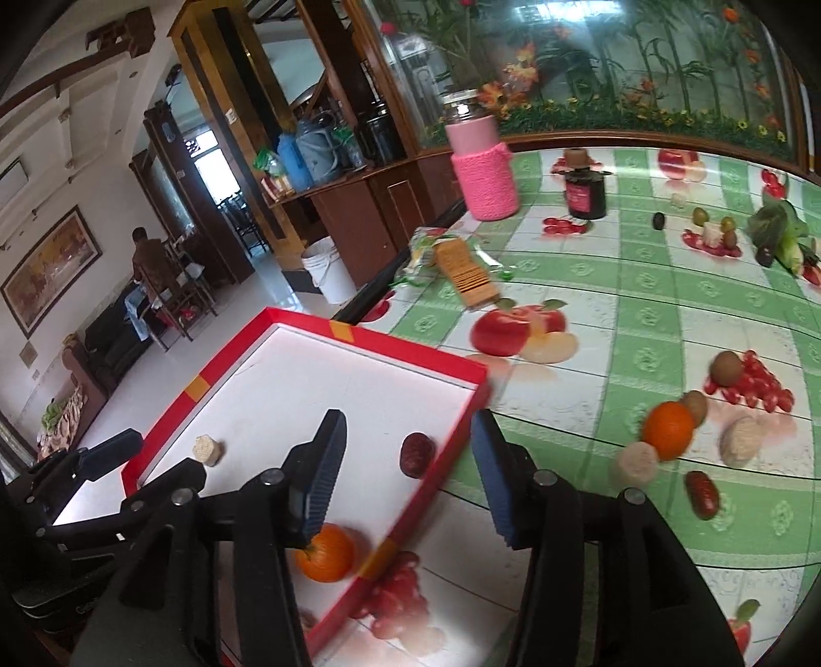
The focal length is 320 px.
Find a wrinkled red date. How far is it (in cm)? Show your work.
Position in the image: (417, 452)
Endpoints: (403, 474), (426, 435)
Span in pixels = sqrt((426 - 403)^2 + (474 - 435)^2) = 45 px
Physical span ≈ 2.6 cm
Depth = focal length * physical span / span in pixels = 320 * 2.6 / 45 = 18.5 cm
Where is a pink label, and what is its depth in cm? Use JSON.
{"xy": [577, 193], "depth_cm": 32.2}
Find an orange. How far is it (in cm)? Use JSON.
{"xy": [326, 559], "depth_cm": 12.3}
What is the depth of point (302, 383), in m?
0.264
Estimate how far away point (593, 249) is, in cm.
28.6
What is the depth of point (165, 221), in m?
3.304
